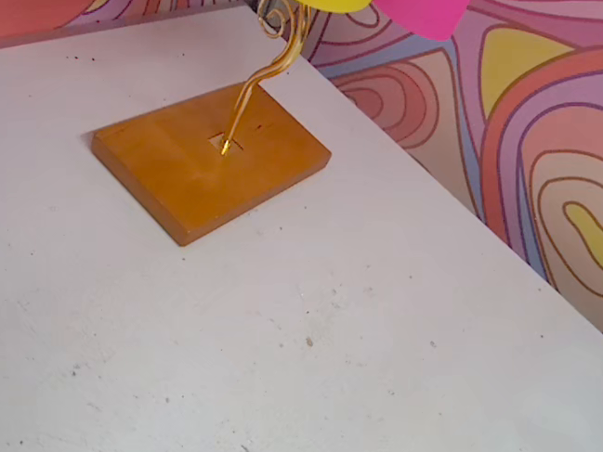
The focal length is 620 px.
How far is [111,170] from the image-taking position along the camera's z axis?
0.529 m

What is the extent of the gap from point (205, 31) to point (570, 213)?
0.466 m

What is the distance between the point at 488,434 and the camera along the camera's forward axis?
0.514 meters

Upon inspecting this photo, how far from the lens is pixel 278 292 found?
0.521m

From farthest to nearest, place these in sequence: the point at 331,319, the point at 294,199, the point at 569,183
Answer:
the point at 569,183, the point at 294,199, the point at 331,319

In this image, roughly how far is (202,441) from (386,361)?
182 mm

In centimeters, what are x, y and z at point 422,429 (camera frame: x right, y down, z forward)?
(9.5, 15.3, 48.9)

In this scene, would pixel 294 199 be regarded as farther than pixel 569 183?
No

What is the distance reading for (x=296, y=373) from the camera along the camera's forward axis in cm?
47.5

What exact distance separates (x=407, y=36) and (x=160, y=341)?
0.507 meters

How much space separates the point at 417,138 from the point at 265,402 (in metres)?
0.468

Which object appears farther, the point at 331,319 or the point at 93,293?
the point at 331,319

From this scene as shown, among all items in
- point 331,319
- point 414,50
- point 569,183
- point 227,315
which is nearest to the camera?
point 227,315

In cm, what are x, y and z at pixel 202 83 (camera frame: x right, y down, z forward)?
(-10.7, -14.0, 67.5)

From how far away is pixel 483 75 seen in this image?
741 mm

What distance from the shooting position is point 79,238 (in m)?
0.473

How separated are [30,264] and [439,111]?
0.527 m

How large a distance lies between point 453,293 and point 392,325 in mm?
96

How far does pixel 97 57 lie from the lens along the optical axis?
629 mm

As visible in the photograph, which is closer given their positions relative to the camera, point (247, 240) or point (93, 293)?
point (93, 293)

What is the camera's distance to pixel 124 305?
1.480ft

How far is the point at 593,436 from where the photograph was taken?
0.565 meters

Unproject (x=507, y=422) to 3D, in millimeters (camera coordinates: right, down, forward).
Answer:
(177, 160, 533)
